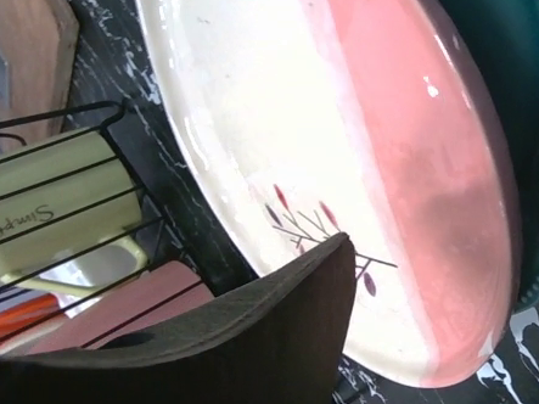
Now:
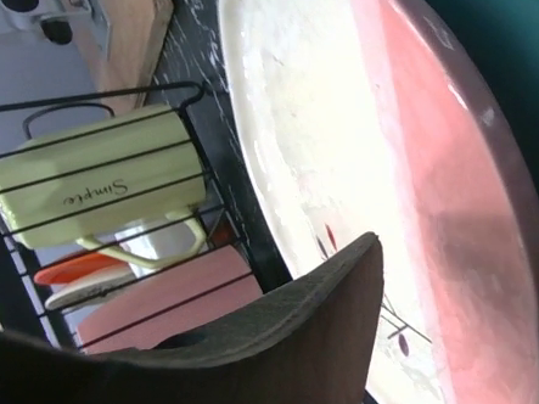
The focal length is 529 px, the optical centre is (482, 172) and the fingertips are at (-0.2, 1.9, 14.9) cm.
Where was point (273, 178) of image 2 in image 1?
[210, 157]
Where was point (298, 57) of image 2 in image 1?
[226, 10]
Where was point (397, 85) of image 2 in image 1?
out of view
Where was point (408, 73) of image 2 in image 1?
out of view
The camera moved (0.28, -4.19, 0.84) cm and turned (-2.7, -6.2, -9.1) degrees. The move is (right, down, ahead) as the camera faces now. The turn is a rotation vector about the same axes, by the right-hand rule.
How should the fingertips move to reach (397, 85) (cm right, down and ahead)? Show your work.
Match in image 1: out of view, so can't triangulate
Depth ≈ 14.4 cm
Right of the camera = (x - centre x) · depth / focal length = (397 - 482) · 14.4 / 529 = -2.3 cm
Down from the camera = (y - centre y) · depth / focal length = (85 - 172) · 14.4 / 529 = -2.4 cm
Offset = (right, down, depth) - fingertips = (-2.3, -2.4, 14.4) - (-0.2, 1.9, 14.9) = (-2.1, -4.3, -0.5) cm
Between the fingers? no
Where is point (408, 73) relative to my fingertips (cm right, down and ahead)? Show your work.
Match in image 1: out of view, so can't triangulate
Depth ≈ 13.7 cm
Right of the camera = (x - centre x) · depth / focal length = (408 - 482) · 13.7 / 529 = -1.9 cm
Down from the camera = (y - centre y) · depth / focal length = (73 - 172) · 13.7 / 529 = -2.6 cm
Offset = (right, down, depth) - fingertips = (-1.9, -2.6, 13.7) - (-0.2, 1.9, 14.9) = (-1.7, -4.5, -1.2) cm
Between the fingers? no
